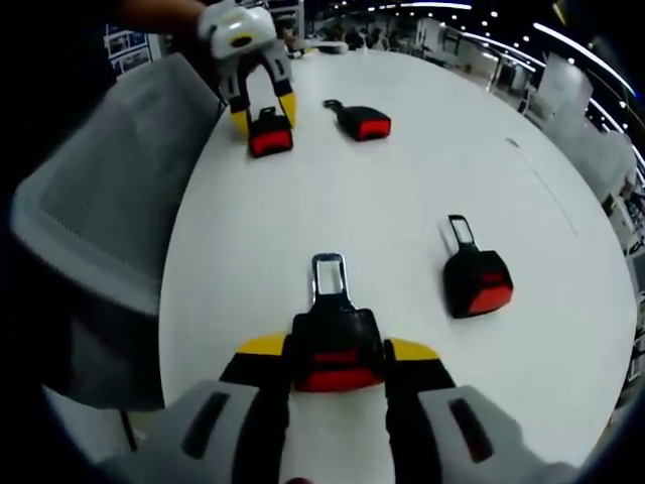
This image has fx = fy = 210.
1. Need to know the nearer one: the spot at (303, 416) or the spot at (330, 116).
The spot at (303, 416).
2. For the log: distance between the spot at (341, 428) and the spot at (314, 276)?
104mm.
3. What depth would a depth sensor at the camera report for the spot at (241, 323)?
133mm.
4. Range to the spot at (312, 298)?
143mm.
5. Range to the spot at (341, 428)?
97mm.
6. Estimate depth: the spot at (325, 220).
178mm.
